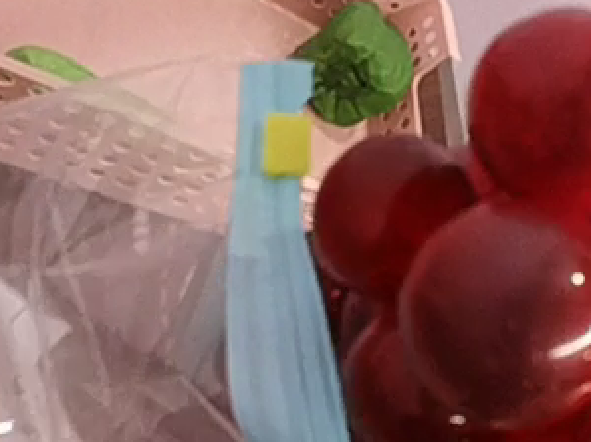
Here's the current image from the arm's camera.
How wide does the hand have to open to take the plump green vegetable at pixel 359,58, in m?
approximately 0.075 m
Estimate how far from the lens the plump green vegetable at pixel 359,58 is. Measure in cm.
approximately 40.3 cm
